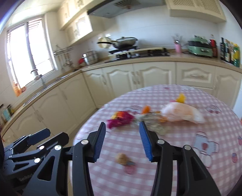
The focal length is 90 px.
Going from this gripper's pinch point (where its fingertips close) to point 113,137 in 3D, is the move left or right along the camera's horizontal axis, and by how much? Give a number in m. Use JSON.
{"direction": "left", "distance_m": 0.022}

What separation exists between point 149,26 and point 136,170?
4.774 feet

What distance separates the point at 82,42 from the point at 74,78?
1001 millimetres

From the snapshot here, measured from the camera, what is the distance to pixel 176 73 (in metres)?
0.68

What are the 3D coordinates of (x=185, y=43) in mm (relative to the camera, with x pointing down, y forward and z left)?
(-757, 836, -844)

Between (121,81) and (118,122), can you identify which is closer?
(118,122)

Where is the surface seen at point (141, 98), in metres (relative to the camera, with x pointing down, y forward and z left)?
(-0.011, 0.369, -0.079)

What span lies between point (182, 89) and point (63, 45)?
2.00m

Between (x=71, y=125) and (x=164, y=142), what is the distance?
1.37 m

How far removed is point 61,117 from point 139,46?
146.9cm

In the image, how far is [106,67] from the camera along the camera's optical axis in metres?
1.00

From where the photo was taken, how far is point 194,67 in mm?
568

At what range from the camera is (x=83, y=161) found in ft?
0.17

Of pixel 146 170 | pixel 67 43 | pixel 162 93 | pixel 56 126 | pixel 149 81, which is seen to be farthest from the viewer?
pixel 67 43

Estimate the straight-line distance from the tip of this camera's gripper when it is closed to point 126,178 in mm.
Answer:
116

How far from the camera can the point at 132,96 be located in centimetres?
39.3

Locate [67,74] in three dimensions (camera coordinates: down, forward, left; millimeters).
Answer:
(-484, 1432, 981)

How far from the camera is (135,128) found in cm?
24.8

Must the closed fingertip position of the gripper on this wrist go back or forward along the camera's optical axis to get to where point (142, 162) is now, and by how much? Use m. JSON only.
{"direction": "forward", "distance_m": 0.031}

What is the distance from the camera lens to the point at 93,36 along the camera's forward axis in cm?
138.1

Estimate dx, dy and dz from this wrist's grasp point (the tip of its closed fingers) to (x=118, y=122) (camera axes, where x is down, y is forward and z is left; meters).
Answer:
(0.024, 0.130, 0.012)

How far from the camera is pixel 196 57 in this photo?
53.3cm

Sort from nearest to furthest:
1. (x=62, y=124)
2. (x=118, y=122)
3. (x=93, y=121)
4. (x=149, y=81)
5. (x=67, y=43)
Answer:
(x=118, y=122) < (x=93, y=121) < (x=149, y=81) < (x=62, y=124) < (x=67, y=43)

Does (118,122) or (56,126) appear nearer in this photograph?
(118,122)

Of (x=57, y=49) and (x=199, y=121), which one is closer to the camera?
(x=199, y=121)

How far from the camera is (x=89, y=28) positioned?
1.03 metres

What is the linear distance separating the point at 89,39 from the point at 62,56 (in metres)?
0.62
